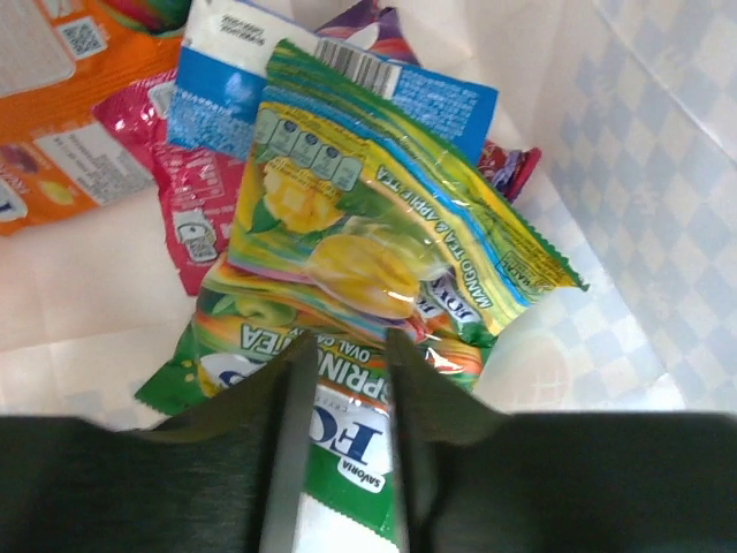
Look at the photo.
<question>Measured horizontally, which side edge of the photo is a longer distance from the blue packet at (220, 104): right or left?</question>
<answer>right</answer>
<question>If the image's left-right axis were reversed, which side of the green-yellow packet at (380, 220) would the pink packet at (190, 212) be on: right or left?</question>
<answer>right</answer>
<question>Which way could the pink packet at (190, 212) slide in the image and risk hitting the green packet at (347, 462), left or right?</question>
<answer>right</answer>
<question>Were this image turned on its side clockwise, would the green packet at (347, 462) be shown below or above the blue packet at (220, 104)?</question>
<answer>below</answer>
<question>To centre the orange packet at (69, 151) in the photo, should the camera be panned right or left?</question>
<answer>left</answer>
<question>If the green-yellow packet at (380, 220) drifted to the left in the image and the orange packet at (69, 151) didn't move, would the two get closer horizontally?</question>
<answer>yes</answer>
